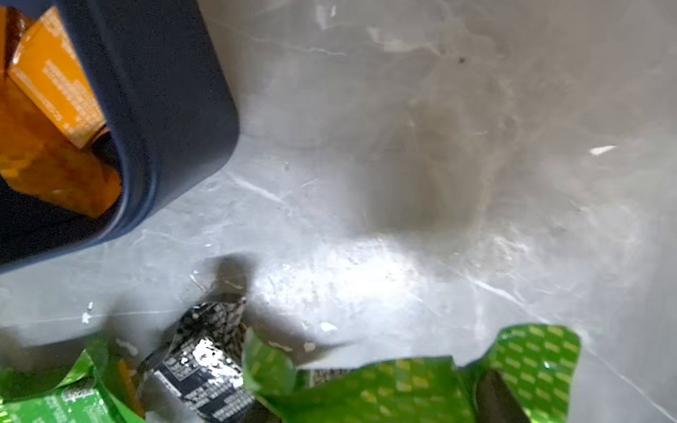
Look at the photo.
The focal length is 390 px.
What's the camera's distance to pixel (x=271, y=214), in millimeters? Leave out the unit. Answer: 162
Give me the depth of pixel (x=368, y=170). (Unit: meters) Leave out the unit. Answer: 0.150
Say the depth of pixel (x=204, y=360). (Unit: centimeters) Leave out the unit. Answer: 16.6
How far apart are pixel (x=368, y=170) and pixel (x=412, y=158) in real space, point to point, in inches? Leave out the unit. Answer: 0.7
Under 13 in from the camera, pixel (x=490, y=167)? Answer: Yes
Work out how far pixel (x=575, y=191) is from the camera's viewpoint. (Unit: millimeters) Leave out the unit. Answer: 144
